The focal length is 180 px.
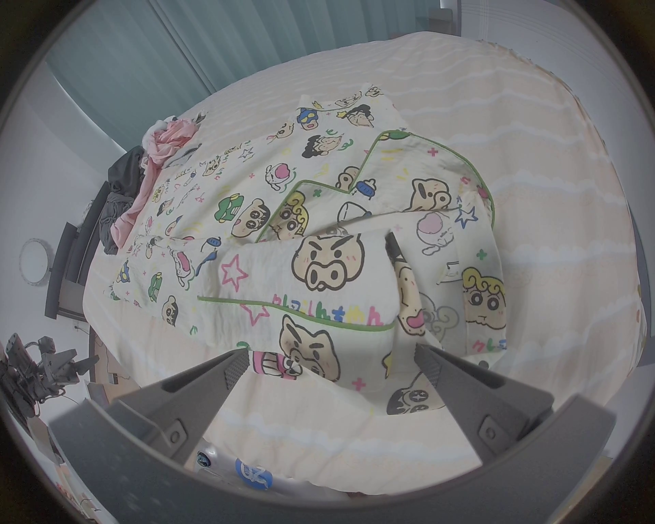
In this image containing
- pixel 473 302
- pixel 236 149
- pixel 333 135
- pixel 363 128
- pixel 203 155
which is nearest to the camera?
pixel 473 302

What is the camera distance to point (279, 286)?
0.381 feet

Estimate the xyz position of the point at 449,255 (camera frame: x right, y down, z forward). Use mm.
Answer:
(102, -6, 129)

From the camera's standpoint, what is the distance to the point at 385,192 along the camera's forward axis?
150mm

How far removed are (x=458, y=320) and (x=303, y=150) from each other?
0.26 meters

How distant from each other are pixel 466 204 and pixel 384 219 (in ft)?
0.26

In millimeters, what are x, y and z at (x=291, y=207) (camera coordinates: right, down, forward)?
(-32, -48, 152)

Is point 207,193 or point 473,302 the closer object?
point 473,302

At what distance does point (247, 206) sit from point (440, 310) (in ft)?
0.76

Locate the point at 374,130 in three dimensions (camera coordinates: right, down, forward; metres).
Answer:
(0.055, -0.152, 0.171)

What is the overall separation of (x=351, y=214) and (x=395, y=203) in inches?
1.67

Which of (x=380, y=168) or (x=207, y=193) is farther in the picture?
(x=207, y=193)

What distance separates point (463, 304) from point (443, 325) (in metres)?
0.02

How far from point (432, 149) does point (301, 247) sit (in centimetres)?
13.5

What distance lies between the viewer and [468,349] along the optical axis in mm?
95

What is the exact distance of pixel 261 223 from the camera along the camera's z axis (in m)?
0.19

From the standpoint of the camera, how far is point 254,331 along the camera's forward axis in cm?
11.8

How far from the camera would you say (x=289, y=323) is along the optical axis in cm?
10.8

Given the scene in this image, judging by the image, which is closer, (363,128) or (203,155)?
(363,128)

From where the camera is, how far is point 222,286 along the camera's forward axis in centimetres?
12.5

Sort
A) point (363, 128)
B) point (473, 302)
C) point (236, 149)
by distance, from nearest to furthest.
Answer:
point (473, 302) < point (363, 128) < point (236, 149)

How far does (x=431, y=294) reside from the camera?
12.2 cm

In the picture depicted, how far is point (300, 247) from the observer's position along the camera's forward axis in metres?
0.12
